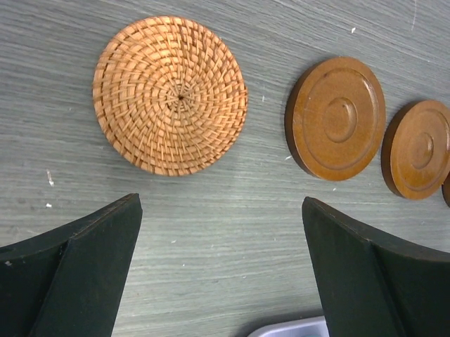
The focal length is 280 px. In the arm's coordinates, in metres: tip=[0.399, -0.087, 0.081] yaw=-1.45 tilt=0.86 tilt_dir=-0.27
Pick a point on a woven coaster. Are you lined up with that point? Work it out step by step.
Woven coaster: pixel (171, 95)
Where the gripper would land if lowered vertically: (188, 184)
Gap right in the picture ≈ -0.014 m
Gap up in the picture ≈ 0.063 m
Picture right, in the arm's axes = (cos(yaw), sin(yaw)) = (cos(-1.45), sin(-1.45)) = (0.121, -0.993)
Picture up, in the arm's axes = (-sin(yaw), cos(yaw)) = (0.993, 0.121)
Move = gap right × picture right + gap up × picture up = -0.014 × (0.121, -0.993) + 0.063 × (0.993, 0.121) = (0.061, 0.022) m
New position = tip + move = (0.399, -0.087) + (0.061, 0.022) = (0.460, -0.065) m
Length of the move = √(0.061² + 0.022²) = 0.065 m
Lined up (within 0.02 m)? 0.065 ≥ 0.02, so no
